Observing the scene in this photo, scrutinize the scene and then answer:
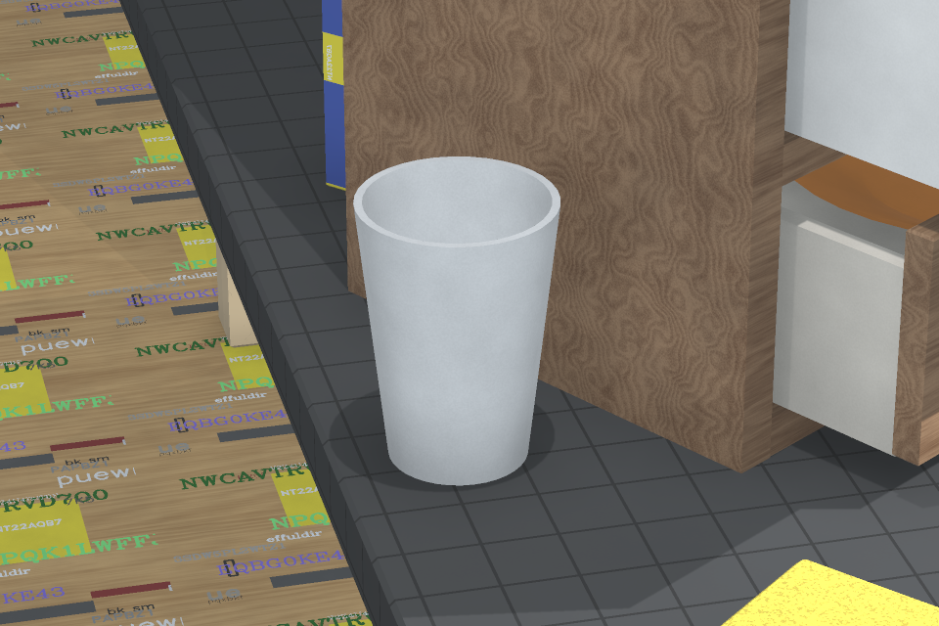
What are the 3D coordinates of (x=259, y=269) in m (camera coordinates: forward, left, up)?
(1.399, 0.085, 0.018)

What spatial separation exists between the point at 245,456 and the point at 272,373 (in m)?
1.554

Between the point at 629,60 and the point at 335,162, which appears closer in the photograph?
the point at 629,60

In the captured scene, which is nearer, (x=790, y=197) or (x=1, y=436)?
(x=790, y=197)

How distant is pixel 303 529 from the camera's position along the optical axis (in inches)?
110.88

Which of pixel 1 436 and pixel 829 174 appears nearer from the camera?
pixel 829 174

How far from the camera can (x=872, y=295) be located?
1.213m

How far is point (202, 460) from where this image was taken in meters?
2.916

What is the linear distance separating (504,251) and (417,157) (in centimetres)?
13.8

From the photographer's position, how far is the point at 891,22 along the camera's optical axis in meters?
1.164

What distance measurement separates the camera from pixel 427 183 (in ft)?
4.112

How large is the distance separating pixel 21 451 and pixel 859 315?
5.871 feet

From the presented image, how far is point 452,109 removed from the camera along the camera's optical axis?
1299mm

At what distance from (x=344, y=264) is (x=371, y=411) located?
0.400 feet

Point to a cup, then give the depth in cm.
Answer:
(457,310), 120.4 cm

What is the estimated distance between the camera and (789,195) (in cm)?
141.5

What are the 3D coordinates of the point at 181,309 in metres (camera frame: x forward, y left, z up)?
(3.158, 0.264, 0.003)

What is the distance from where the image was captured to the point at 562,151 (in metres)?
1.263
